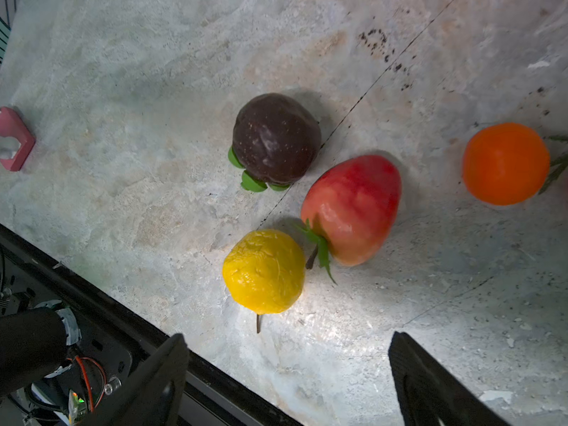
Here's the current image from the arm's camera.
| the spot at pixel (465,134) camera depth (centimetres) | 16.3 |
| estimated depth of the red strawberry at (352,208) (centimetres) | 13.7 |
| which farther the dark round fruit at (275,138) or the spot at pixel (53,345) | spot at pixel (53,345) |
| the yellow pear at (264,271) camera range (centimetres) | 14.8 |
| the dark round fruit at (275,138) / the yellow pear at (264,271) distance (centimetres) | 7.5 |
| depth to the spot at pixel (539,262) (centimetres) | 14.8 |
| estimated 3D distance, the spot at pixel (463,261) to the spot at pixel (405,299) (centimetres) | 4.5 |
